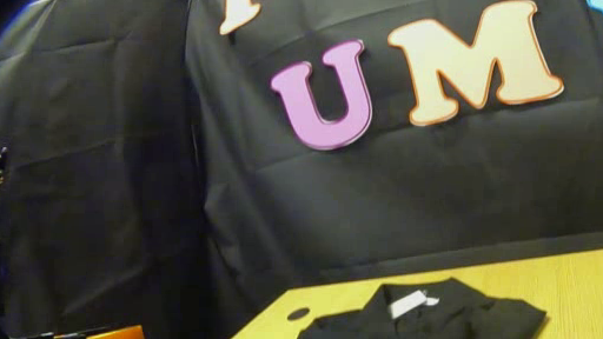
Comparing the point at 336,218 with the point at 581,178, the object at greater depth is the point at 336,218.
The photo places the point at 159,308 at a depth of 1.03 metres.
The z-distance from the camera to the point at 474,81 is 0.84 metres.
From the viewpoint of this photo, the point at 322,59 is 1.07 metres away.
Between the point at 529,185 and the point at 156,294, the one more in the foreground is the point at 529,185.
